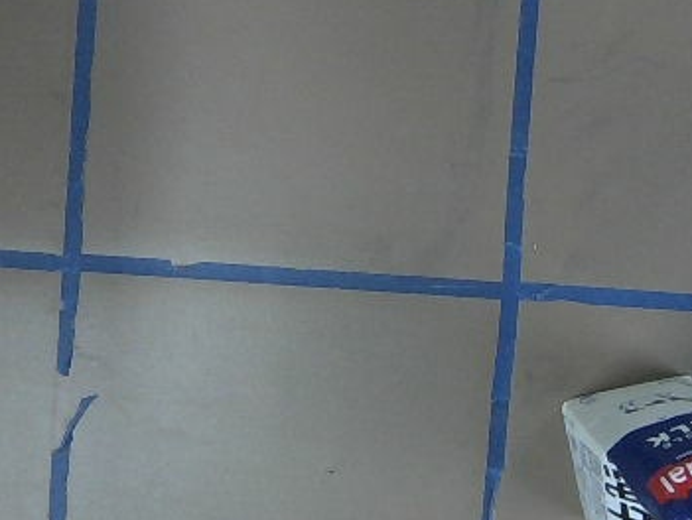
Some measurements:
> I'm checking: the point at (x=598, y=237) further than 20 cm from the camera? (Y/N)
Y
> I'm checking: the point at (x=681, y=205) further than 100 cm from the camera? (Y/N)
N
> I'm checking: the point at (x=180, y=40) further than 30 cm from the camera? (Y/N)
Y
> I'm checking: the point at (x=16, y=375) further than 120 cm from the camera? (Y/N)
N
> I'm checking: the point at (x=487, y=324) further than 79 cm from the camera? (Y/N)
N
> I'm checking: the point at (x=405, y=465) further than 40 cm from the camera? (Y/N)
Y
